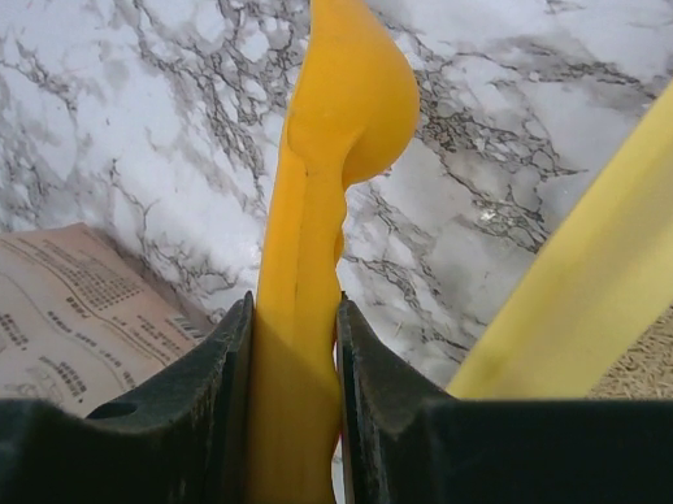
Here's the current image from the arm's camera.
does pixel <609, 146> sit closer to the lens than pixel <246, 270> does Yes.
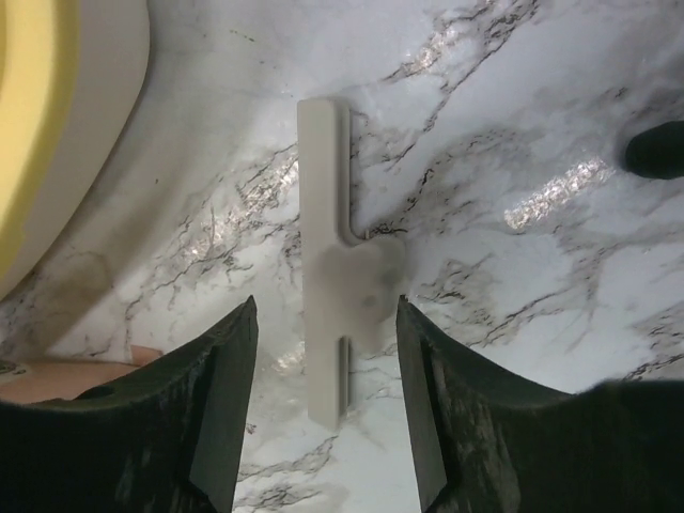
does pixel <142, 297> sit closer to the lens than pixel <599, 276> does No.
